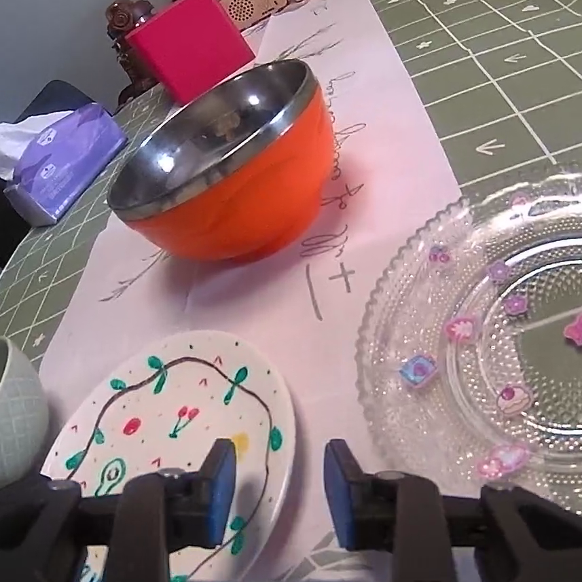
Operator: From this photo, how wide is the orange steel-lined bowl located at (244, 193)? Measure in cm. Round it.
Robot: 11 centimeters
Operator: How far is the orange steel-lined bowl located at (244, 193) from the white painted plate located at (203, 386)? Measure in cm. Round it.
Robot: 9 centimeters
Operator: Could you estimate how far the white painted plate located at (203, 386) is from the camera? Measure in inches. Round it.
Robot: 8 inches
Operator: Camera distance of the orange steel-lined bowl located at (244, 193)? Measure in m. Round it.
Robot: 0.22 meters
